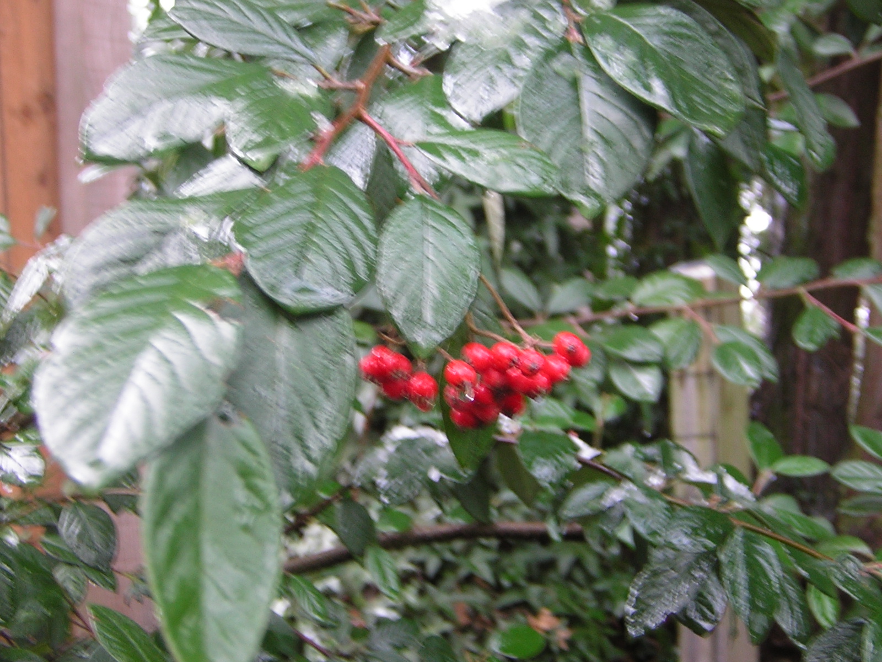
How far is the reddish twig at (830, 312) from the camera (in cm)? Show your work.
Endpoints: (800, 292), (860, 333)
Real size ≈ 3.3 cm
Apparent size = √((860 − 800)² + (333 − 292)²) = 73 px
Focal length ≈ 1780 px
Depth = focal length × real size ÷ apparent size = 1780 × 3.3 ÷ 73 = 80.5 cm
